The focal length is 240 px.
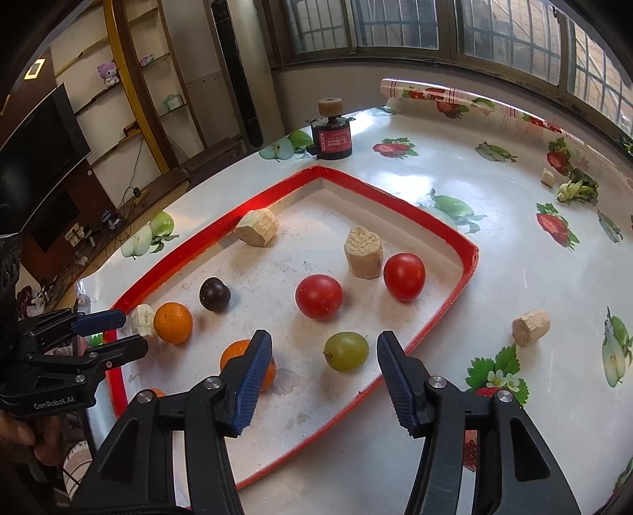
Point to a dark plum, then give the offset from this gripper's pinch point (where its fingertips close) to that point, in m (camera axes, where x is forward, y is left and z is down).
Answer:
(214, 293), offset (0.051, 0.087, -0.020)

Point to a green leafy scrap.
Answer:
[577,190]

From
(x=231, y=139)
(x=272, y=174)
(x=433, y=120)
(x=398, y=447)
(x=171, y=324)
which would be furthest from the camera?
(x=231, y=139)

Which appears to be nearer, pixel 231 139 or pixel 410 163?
pixel 410 163

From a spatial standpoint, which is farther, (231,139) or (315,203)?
(231,139)

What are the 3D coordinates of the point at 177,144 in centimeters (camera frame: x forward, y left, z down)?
(150.3, 117.0, -103.2)

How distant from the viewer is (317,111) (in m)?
1.547

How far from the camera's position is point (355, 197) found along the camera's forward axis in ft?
0.810

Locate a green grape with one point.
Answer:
(346, 351)

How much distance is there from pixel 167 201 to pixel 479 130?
170.3cm

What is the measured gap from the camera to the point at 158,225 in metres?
0.278

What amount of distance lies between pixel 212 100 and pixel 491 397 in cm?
223.9

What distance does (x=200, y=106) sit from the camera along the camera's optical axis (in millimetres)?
1436

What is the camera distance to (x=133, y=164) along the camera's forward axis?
1.346 m

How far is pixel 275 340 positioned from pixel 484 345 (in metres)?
0.155

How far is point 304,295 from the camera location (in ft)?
0.534

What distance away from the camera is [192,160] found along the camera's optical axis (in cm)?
129.5

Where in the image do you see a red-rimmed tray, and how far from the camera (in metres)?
(455, 290), 0.154 metres

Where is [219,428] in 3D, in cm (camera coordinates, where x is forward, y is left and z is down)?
(6.1, 3.3, 4.9)

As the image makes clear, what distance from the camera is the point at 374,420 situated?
0.129m

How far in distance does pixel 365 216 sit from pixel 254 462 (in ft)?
0.763
